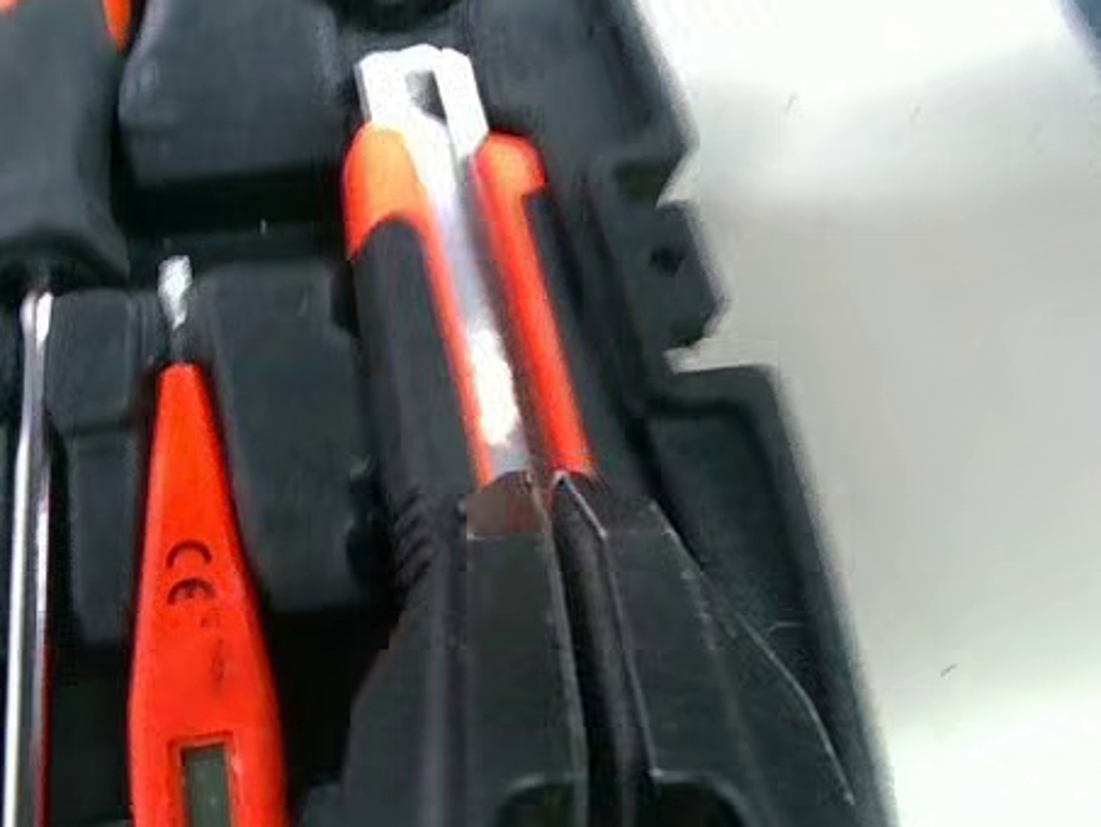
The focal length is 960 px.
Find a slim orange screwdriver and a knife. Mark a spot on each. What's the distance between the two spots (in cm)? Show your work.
Slim orange screwdriver: pixel (202, 672), depth ≈ 11.5 cm
Knife: pixel (441, 310), depth ≈ 13.3 cm
Offset across the image ≈ 5.4 cm
Depth offset = 13.3 − 11.5 = 1.8 cm
Straight-line distance = √(offset across the image² + depth offset²) = √(5.4² + 1.8²) = 5.7 cm
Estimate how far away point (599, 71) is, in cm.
15.6
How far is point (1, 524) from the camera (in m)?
0.123
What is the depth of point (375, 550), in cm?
12.5
